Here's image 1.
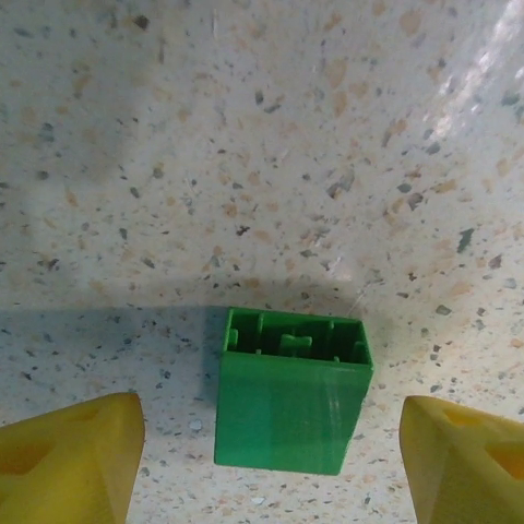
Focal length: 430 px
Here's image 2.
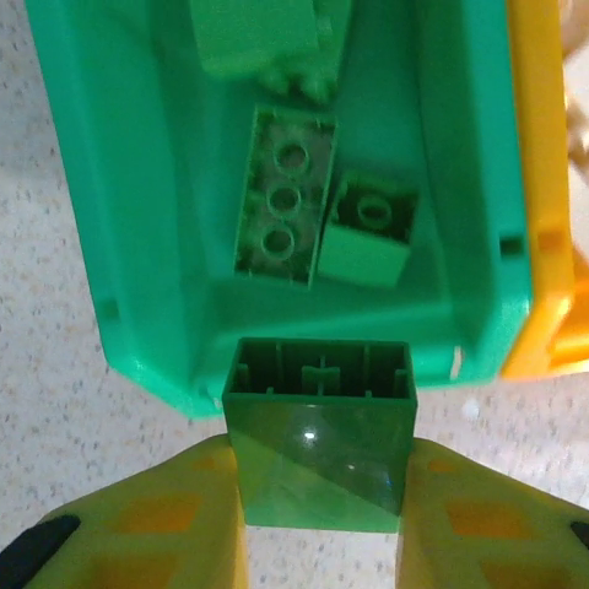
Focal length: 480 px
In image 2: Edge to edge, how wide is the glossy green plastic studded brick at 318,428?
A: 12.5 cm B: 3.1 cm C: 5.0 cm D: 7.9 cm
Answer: B
